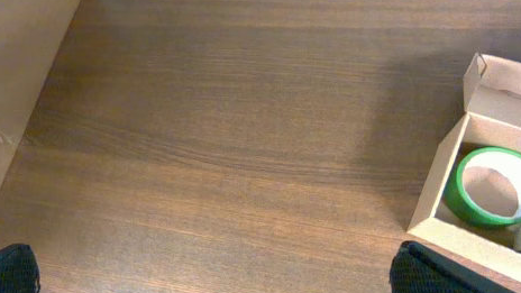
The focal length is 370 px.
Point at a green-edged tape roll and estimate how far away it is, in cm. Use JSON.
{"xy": [495, 158], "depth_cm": 44.2}
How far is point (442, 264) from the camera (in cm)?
7.7
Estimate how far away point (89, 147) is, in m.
0.63
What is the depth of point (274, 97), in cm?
58.9
